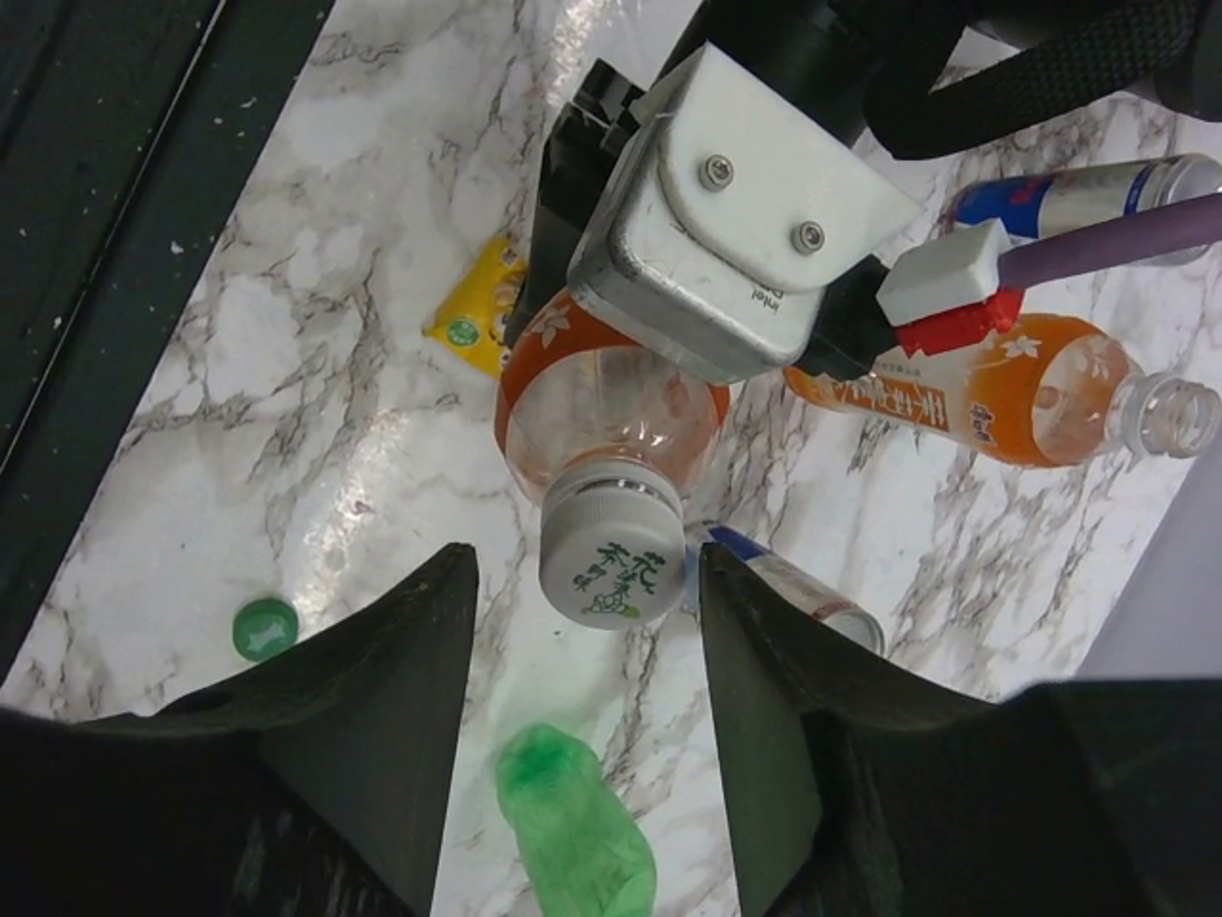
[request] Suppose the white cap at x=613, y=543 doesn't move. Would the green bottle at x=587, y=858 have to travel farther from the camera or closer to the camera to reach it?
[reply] closer
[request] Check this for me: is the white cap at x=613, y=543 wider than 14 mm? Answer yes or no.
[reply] yes
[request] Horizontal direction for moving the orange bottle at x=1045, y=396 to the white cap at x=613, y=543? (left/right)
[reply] left
